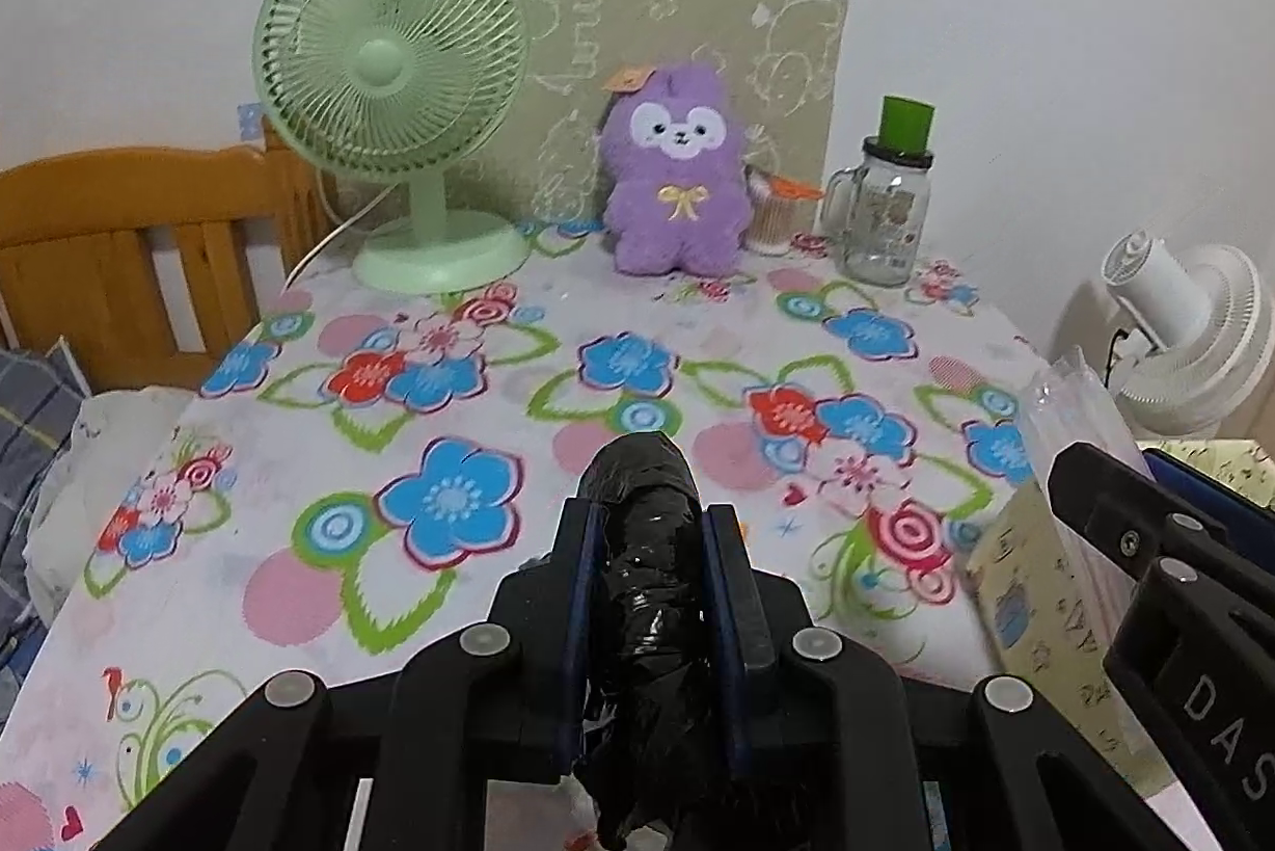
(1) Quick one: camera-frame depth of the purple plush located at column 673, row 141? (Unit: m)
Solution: Its depth is about 0.580 metres.
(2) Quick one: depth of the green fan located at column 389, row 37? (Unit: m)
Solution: Its depth is about 0.388 metres.
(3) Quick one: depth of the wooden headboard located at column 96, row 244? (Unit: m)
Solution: Its depth is about 0.624 metres.
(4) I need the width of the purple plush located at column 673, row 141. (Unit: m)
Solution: Roughly 0.126 metres.
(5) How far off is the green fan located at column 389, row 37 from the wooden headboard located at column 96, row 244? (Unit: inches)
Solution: Best guess: 24.3 inches.
